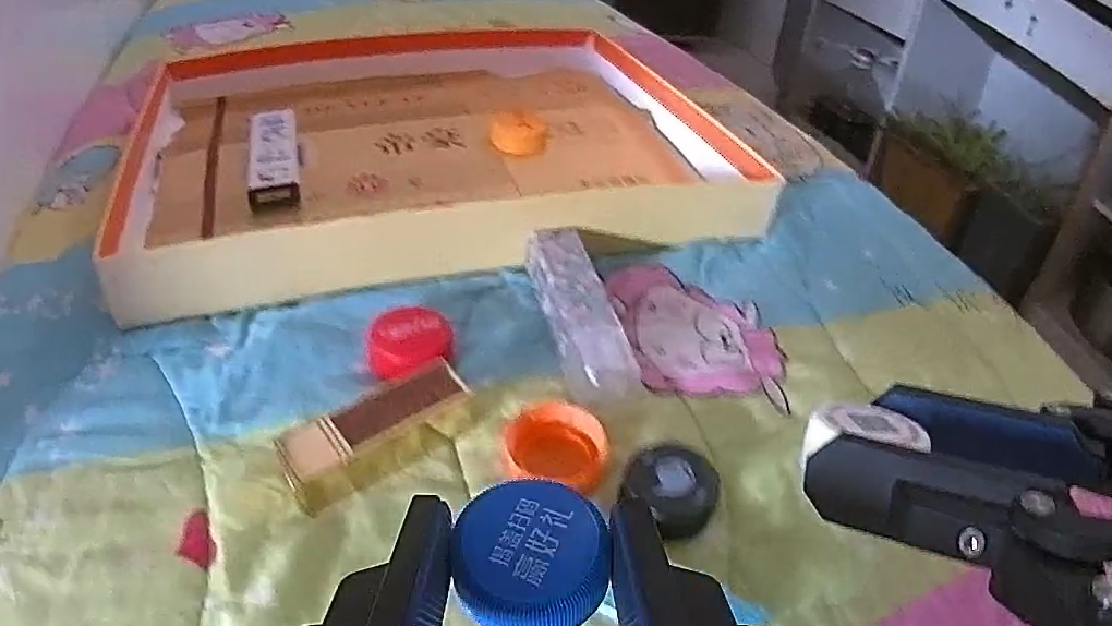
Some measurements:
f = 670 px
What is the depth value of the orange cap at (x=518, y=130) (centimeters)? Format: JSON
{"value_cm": 34.3}

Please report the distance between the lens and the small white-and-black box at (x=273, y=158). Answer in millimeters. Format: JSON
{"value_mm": 303}

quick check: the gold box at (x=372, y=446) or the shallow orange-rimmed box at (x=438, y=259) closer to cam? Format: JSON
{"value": "gold box"}

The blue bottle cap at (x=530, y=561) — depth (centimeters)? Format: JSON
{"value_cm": 11.5}

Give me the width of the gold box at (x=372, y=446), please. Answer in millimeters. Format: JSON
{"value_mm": 24}

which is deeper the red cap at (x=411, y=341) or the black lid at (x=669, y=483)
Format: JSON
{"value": "red cap"}

